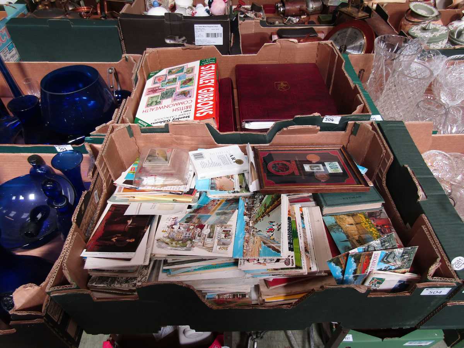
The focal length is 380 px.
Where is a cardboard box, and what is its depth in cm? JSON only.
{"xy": [250, 316], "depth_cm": 54.5}
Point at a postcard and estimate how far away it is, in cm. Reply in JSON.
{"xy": [359, 229], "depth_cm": 59.3}
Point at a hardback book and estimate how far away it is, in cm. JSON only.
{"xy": [280, 93], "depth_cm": 78.3}
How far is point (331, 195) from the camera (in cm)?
61.9
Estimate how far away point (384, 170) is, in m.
0.63
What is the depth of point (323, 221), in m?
0.61
